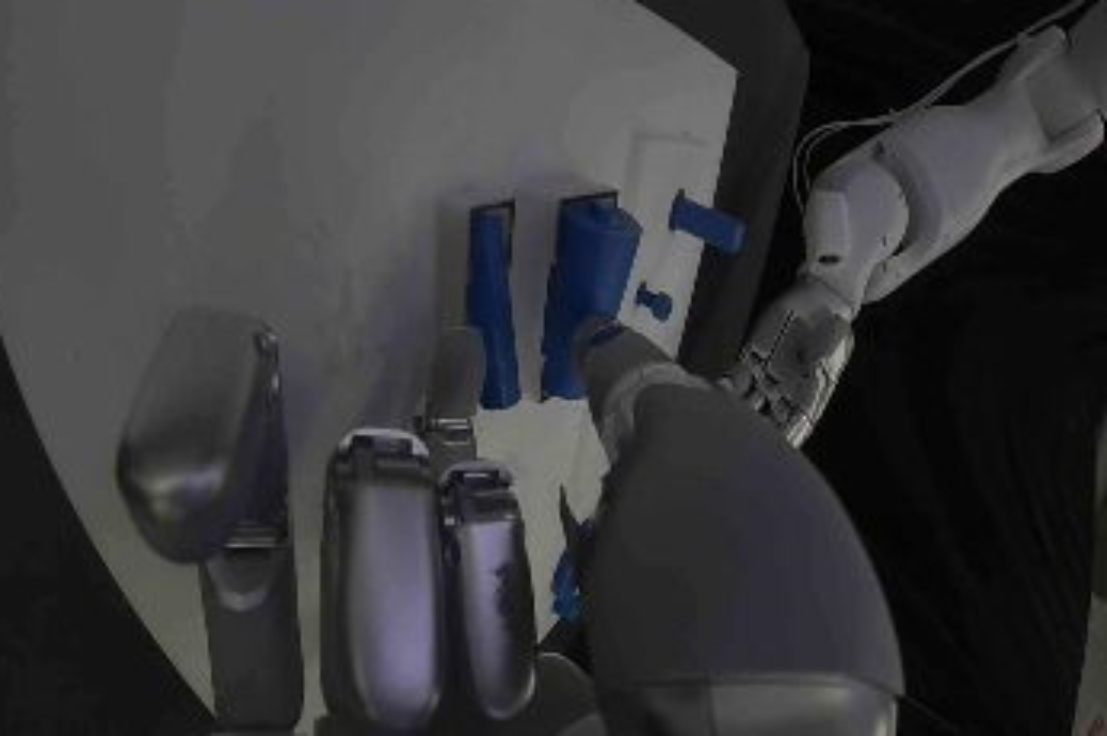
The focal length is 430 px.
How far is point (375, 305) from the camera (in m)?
0.120
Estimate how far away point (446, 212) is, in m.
0.127
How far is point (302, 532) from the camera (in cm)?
12.6
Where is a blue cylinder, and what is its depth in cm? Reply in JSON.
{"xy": [599, 244], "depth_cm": 14.2}
